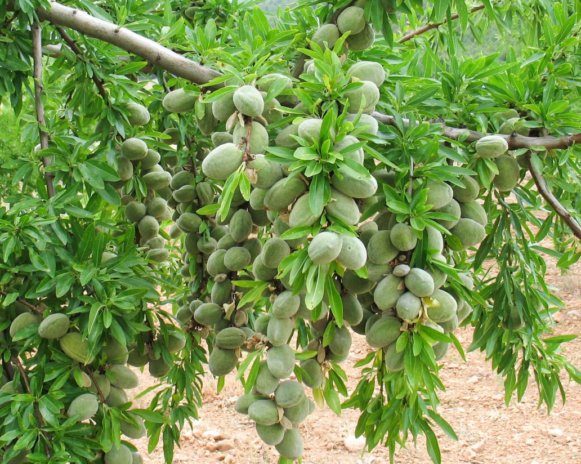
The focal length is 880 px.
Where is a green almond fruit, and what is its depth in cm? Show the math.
Pixel: (222, 161)
Opposite edges: (204, 173), (241, 150)
Span in the image = sqrt((241 - 204)^2 + (173 - 150)^2) = 44 px
Physical span: about 3.6 cm
Depth = focal length * physical span / span in the image = 880 * 3.6 / 44 = 72.0 cm
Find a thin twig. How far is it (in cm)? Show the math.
Pixel: (40, 107)
Opposite edges: (35, 21), (49, 196)
Span in the image = sqrt((49 - 35)^2 + (196 - 21)^2) = 176 px
Physical span: about 19.1 cm
Depth = focal length * physical span / span in the image = 880 * 19.1 / 176 = 95.5 cm
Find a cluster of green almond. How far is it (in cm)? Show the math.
Pixel: (273, 384)
Opposite edges: (278, 451), (284, 291)
Span in the image = sqrt((284 - 278)^2 + (451 - 291)^2) = 160 px
Physical span: about 15.2 cm
Depth = focal length * physical span / span in the image = 880 * 15.2 / 160 = 83.6 cm
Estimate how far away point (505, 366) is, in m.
1.05
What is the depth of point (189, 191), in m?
1.11
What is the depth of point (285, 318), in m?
0.80
